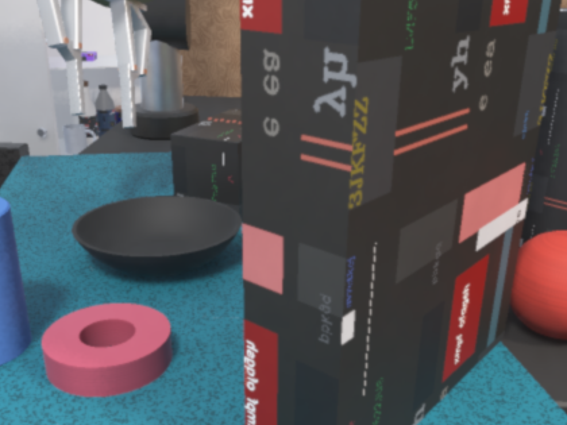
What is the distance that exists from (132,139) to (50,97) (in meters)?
1.21

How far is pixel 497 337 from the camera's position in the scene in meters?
0.41

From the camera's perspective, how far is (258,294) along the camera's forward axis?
10.82 inches

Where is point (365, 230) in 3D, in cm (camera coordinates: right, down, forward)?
(3.1, 0.7, 24.4)

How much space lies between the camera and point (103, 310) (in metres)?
0.41

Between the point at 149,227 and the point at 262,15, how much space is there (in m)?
0.35

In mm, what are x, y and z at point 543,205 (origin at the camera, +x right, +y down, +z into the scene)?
(193, -5, 480)

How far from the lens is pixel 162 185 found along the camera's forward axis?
70.1 cm

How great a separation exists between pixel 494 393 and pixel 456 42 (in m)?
0.20

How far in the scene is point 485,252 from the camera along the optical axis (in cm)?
35.0

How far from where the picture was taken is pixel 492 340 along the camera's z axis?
1.307 ft

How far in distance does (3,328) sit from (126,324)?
6.8 centimetres

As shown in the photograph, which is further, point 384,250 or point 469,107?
point 469,107

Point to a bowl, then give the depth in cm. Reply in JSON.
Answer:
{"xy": [157, 234], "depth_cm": 55.8}

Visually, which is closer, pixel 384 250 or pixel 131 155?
pixel 384 250

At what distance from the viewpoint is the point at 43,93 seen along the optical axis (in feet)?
6.44

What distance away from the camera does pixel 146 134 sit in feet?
2.87
